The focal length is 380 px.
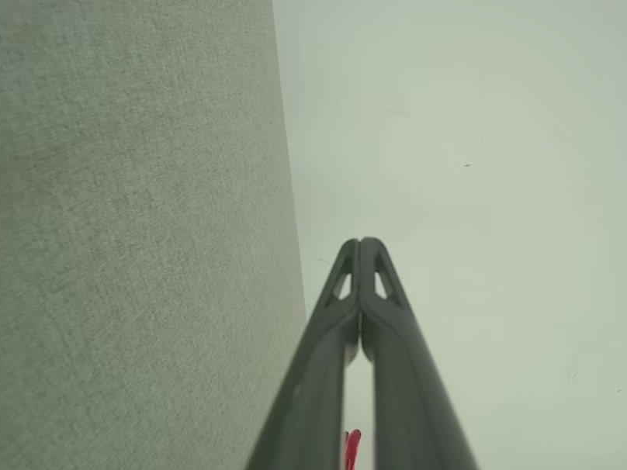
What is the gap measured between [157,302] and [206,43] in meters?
0.190

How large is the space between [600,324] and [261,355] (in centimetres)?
59.0

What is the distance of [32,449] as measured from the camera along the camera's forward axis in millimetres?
146

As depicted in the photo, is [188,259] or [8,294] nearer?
[8,294]

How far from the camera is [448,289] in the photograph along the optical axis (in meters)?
0.625

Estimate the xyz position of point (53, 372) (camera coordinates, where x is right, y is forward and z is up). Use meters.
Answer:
(-0.102, 0.156, -0.054)

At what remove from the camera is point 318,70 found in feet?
1.865

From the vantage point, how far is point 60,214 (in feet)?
0.525

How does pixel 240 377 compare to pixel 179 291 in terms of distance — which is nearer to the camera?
pixel 179 291

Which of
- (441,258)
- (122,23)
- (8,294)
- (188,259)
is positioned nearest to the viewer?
(8,294)

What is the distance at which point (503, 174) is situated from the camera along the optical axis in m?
0.569

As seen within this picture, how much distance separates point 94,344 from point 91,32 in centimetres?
13.8

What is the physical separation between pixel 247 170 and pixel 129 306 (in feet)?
0.612

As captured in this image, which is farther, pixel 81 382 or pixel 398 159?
pixel 398 159

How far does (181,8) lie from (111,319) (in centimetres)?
19.3

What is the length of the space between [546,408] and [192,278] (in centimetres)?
73.8

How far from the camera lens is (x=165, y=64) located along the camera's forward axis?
22.8cm

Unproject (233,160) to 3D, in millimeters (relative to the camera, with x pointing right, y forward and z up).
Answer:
(-65, 324, 62)

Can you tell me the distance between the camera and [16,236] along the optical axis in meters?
0.143

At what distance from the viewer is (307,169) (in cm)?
63.3

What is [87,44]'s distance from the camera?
0.172m

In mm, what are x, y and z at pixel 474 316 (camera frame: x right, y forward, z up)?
(281, 628, -143)

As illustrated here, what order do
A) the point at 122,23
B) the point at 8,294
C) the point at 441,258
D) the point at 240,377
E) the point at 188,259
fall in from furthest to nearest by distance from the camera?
the point at 441,258
the point at 240,377
the point at 188,259
the point at 122,23
the point at 8,294
